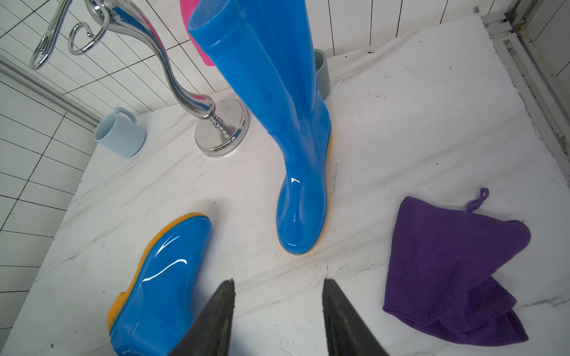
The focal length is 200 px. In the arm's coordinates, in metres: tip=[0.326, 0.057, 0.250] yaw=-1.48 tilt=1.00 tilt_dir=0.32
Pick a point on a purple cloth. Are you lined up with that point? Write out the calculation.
Purple cloth: at (452, 247)
Spot straight below the gripper: (332, 294)
Gap right in the picture: about 0.146 m
Gap up in the picture: about 0.045 m
Picture right, in the arm's axes = (cos(yaw), sin(yaw)) = (cos(-1.48), sin(-1.48)) = (0.091, -0.996)
Picture up, in the arm's axes = (-sin(yaw), cos(yaw)) = (0.996, 0.091)
Move = gap right * picture right + gap up * picture up = 0.146 * (0.091, -0.996) + 0.045 * (0.996, 0.091) = (0.058, -0.141) m
New position = tip + move = (0.326, 0.057) + (0.058, -0.141) = (0.384, -0.084) m
Length of the move = sqrt(0.058^2 + (-0.141)^2) = 0.152 m
Lined up (within 0.02 m)? 0.152 >= 0.02, so no
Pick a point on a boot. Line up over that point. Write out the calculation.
Boot: at (252, 35)
Spot straight below the gripper: (332, 294)
Gap right in the picture: about -0.018 m
Gap up in the picture: about 0.178 m
Picture right, in the arm's axes = (cos(yaw), sin(yaw)) = (cos(-1.48), sin(-1.48)) = (0.091, -0.996)
Picture up, in the arm's axes = (-sin(yaw), cos(yaw)) = (0.996, 0.091)
Move = gap right * picture right + gap up * picture up = -0.018 * (0.091, -0.996) + 0.178 * (0.996, 0.091) = (0.176, 0.034) m
New position = tip + move = (0.326, 0.057) + (0.176, 0.034) = (0.502, 0.091) m
Length of the move = sqrt(0.176^2 + 0.034^2) = 0.179 m
Lined up to begin with (within 0.02 m)? 0.179 >= 0.02, so no
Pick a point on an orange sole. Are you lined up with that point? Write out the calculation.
Orange sole: at (121, 299)
Spot straight below the gripper: (332, 294)
Gap right in the picture: about -0.343 m
Gap up in the picture: about -0.010 m
Picture right, in the arm's axes = (cos(yaw), sin(yaw)) = (cos(-1.48), sin(-1.48)) = (0.091, -0.996)
Picture up, in the arm's axes = (-sin(yaw), cos(yaw)) = (0.996, 0.091)
Move = gap right * picture right + gap up * picture up = -0.343 * (0.091, -0.996) + (-0.010) * (0.996, 0.091) = (-0.041, 0.341) m
New position = tip + move = (0.326, 0.057) + (-0.041, 0.341) = (0.285, 0.398) m
Length of the move = sqrt((-0.041)^2 + 0.341^2) = 0.343 m
Lined up (within 0.02 m)? 0.343 >= 0.02, so no
